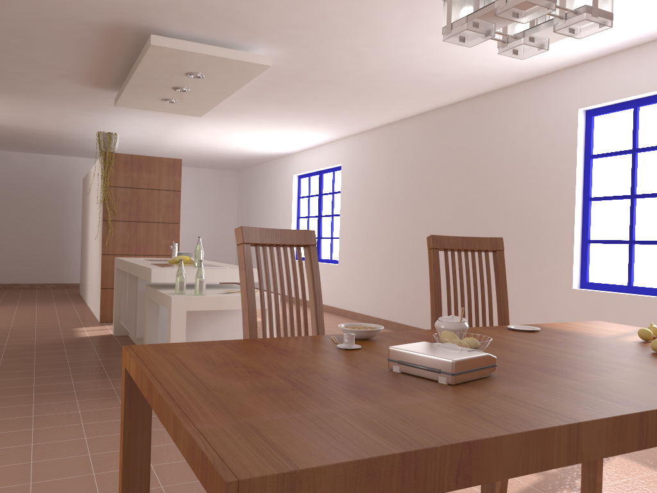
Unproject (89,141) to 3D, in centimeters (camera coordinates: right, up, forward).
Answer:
(-377, 165, 897)

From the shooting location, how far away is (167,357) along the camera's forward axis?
52.0 inches

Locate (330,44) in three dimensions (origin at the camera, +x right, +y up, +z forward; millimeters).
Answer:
(12, 1508, 4252)

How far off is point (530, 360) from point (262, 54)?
3750 millimetres

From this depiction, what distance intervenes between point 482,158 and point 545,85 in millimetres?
914

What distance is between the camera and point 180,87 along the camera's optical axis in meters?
5.05

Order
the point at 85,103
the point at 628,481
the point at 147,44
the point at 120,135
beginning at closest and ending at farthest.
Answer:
the point at 628,481
the point at 147,44
the point at 85,103
the point at 120,135

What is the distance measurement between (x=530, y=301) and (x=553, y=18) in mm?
3799

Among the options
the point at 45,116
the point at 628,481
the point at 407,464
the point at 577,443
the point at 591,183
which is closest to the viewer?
the point at 407,464

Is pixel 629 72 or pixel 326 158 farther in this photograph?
pixel 326 158

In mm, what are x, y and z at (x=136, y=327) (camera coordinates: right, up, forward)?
(-1658, -700, 4910)

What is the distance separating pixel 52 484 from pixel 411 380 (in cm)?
186

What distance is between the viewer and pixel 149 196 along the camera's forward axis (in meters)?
6.89

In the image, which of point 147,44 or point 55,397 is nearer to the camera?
point 55,397

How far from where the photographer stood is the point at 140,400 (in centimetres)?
144

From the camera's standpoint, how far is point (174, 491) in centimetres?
229

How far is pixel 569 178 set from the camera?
459 cm

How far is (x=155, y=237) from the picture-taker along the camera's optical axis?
22.7 ft

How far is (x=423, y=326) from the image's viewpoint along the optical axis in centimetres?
627

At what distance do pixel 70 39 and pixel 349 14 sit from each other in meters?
2.19

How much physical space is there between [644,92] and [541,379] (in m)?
3.61

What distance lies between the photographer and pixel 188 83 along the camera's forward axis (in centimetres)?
492

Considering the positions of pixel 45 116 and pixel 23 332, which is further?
pixel 45 116
